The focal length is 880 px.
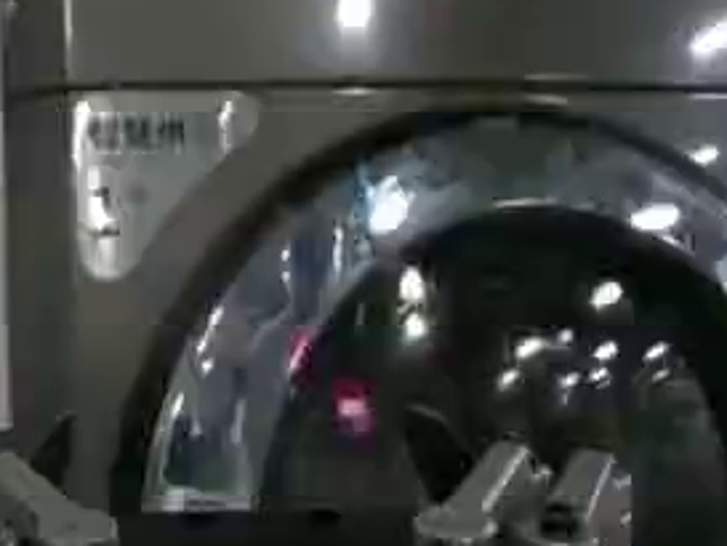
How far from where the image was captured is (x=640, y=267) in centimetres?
72.5

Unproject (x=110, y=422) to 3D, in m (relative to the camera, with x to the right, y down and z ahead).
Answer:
(-0.168, 0.099, 0.569)

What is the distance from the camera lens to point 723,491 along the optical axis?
2.459ft

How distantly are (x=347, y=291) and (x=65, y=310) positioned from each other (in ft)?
0.640

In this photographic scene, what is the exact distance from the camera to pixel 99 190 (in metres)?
0.581

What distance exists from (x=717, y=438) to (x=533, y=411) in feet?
0.504

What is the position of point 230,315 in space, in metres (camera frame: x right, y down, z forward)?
(-0.092, 0.029, 0.593)

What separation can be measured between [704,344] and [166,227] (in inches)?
17.02

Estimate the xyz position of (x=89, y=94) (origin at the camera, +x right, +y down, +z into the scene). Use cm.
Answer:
(-19.0, -12.4, 58.5)

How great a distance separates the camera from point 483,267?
0.693 m

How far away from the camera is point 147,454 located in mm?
566

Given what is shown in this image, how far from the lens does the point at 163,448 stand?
564 millimetres

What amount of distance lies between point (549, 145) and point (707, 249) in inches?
5.87

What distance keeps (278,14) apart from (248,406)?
279 mm

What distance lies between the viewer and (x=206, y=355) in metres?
0.583

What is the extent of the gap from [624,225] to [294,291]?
26.5 cm

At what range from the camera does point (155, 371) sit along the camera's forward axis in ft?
1.896

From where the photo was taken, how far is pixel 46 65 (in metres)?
0.589
